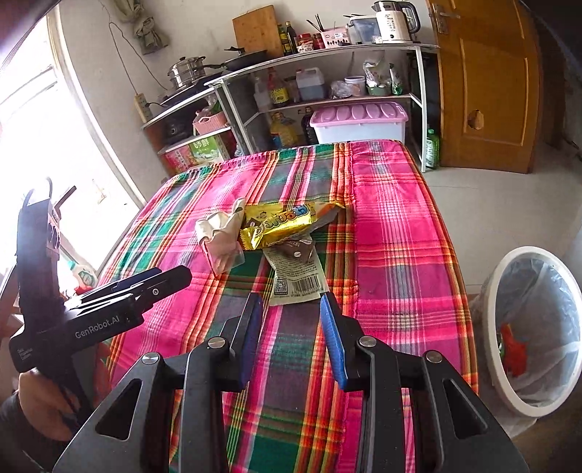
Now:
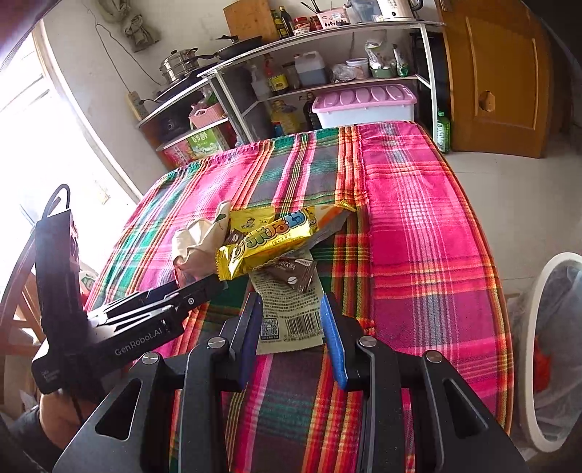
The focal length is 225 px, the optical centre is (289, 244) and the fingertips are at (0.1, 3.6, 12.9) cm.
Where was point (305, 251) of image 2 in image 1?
[306, 235]
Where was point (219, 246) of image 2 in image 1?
[239, 229]
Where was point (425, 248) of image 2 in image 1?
[396, 234]
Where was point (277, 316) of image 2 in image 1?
[286, 278]
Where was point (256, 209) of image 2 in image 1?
[267, 205]
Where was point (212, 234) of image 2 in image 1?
[233, 221]
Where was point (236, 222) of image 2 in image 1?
[251, 214]
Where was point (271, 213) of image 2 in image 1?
[280, 208]
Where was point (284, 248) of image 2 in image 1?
[292, 231]
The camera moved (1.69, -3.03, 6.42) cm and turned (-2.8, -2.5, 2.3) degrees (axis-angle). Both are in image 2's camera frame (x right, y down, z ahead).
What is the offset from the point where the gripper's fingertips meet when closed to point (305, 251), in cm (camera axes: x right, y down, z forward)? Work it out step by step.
Match in image 1: (306, 235)
Lens distortion: small
Without the rotation = (306, 235) rotated by (2.8, 2.5, -2.3) degrees = (315, 223)
Parallax in y = 223 - 251 = -28 px
Pixels from centre = 223 - 244 = -21 px
Depth = (focal length × move down - pixels from centre × move ahead) / parallax = (225 × (-3.03) - (-21) × 6.42) / (-28) = (-681.75 - (-134.82)) / (-28) = -546.93 / (-28) = 19.5 cm
Right of the camera = (x - centre x) × depth / focal length = (305 - 289) × 19.5 / 225 = 1.4 cm
Down from the camera = (y - centre y) × depth / focal length = (251 - 244) × 19.5 / 225 = 0.6 cm
Offset = (right, down, depth) - fingertips = (1.4, 0.6, 19.5) - (0.1, 3.6, 12.9) = (1.3, -3.0, 6.6) cm
Between the fingers? no
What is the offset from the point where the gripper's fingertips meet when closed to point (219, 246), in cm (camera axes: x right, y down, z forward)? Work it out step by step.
Match in image 1: (239, 229)
Lens distortion: small
Without the rotation = (239, 229) rotated by (2.8, 2.5, -2.3) degrees = (248, 220)
Parallax in x = 248 - 219 = 29 px
Pixels from centre = 248 - 289 = -41 px
Depth = (focal length × move right - pixels from centre × move ahead) / parallax = (225 × 1.69 - (-41) × 6.42) / 29 = (380.25 - (-263.22)) / 29 = 643.47 / 29 = 22.2 cm
Right of the camera ≈ -7.2 cm
Down from the camera ≈ 0.1 cm
Offset = (right, down, depth) - fingertips = (-7.2, 0.1, 22.2) - (0.1, 3.6, 12.9) = (-7.3, -3.5, 9.3) cm
Between the fingers? no
